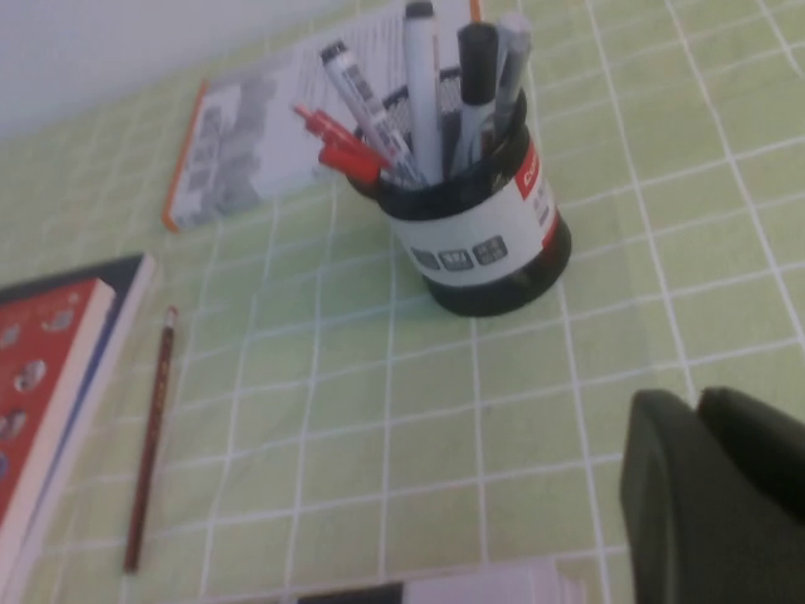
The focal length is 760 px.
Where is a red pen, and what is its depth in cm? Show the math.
Pixel: (356, 166)
Endpoints: (322, 150), (377, 177)
Size in pixels = √((377 - 322)² + (177 - 150)²) = 61 px
True size ≈ 2.8 cm
Depth = focal length × true size / size in pixels = 760 × 2.8 / 61 = 34.9 cm
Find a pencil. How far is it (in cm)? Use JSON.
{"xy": [166, 345], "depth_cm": 49.1}
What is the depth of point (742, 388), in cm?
31.6
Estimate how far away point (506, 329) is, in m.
0.387
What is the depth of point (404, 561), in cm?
33.1
